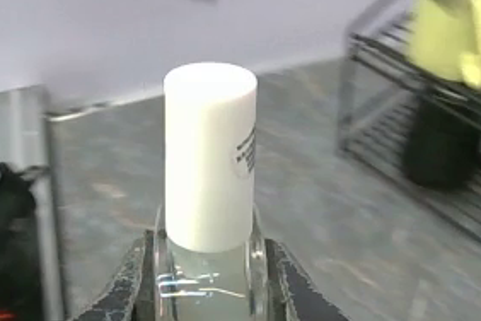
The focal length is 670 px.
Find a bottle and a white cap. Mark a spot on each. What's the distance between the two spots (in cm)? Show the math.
Bottle: at (212, 245), depth ≈ 11.8 cm
White cap: at (207, 96), depth ≈ 10.6 cm
Offset across the image ≈ 2.5 cm
Depth offset = 11.8 − 10.6 = 1.2 cm
Distance = √(offset across the image² + depth offset²) = √(2.5² + 1.2²) = 2.8 cm
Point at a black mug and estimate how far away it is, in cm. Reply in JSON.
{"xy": [442, 156], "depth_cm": 65.6}
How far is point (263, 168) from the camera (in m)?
0.744
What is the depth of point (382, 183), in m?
0.715
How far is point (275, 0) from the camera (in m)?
0.860
